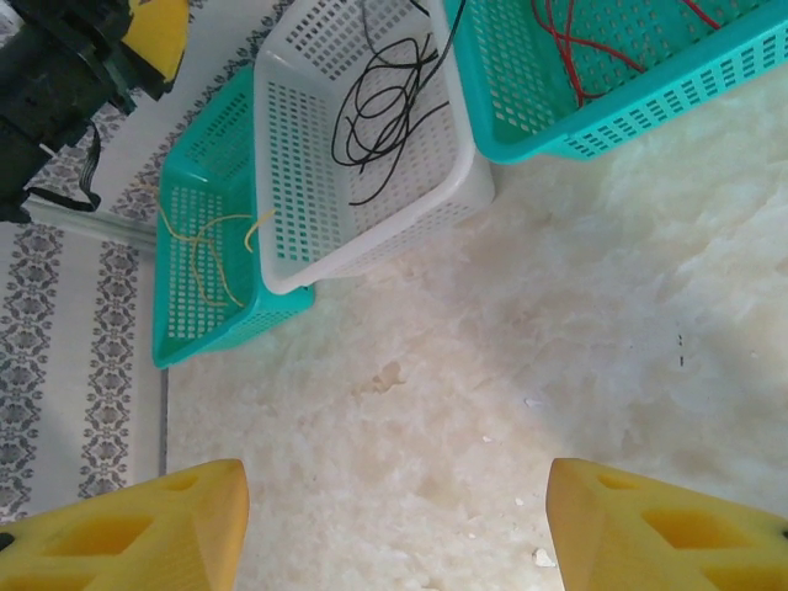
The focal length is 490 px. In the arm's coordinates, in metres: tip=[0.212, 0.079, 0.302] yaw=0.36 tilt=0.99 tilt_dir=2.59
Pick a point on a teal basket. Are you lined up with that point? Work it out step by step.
Teal basket: pixel (521, 99)
Spot straight below the gripper: (712, 448)
Gap right in the image: about -0.079 m
Gap up in the image: about 0.265 m
Image right, in the arm's axes = (cos(yaw), sin(yaw)) = (cos(0.36), sin(0.36)) = (0.936, 0.352)
Image up, in the arm's axes = (-sin(yaw), cos(yaw)) = (-0.352, 0.936)
Move = gap right * image right + gap up * image up = -0.079 * (0.936, 0.352) + 0.265 * (-0.352, 0.936) = (-0.167, 0.220) m
Goal = tip + move = (0.212, 0.079) + (-0.167, 0.220) = (0.045, 0.299) m
Length of the move = sqrt((-0.167)^2 + 0.220^2) = 0.276 m
Lined up (within 0.02 m)? 0.276 >= 0.02, so no
